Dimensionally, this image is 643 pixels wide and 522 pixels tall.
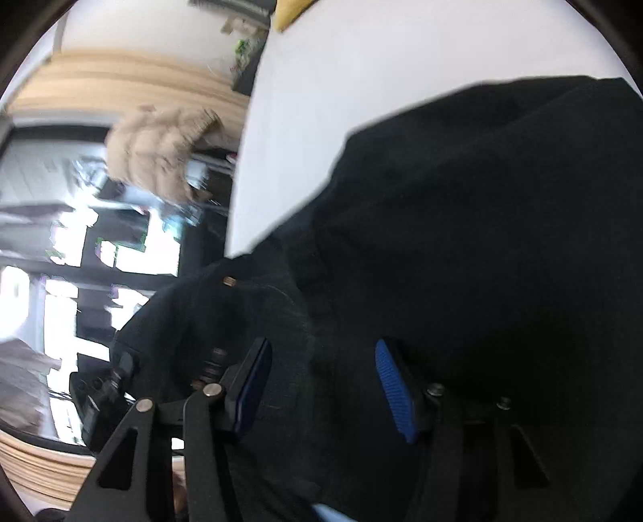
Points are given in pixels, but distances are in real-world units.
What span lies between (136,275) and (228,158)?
0.875m

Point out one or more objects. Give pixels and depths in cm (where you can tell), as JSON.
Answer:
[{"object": "small brass-coloured rivet", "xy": [229, 281]}, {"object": "large bright window", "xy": [60, 249]}, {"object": "beige quilted puffer jacket", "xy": [161, 149], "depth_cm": 89.5}]

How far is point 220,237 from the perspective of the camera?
1.546 meters

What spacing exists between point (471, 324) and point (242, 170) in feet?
1.584

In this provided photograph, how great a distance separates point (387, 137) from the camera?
156mm

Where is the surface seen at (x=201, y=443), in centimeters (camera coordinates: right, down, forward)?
(-3.5, 5.0, 5.3)

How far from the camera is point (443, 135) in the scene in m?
0.124

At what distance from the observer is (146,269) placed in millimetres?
2296

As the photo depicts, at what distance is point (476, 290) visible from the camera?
107 millimetres

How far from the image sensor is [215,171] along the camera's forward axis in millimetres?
1443

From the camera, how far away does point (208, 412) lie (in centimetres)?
6.7

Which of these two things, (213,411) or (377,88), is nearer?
(213,411)

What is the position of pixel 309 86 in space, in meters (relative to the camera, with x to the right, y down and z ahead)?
(-0.019, -0.292, 0.300)

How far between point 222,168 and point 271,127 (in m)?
1.184

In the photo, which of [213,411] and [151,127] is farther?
[151,127]

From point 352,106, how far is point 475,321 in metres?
0.236

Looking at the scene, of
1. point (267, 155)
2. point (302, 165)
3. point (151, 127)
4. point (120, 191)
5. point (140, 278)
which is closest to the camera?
point (302, 165)

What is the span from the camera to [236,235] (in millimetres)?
409
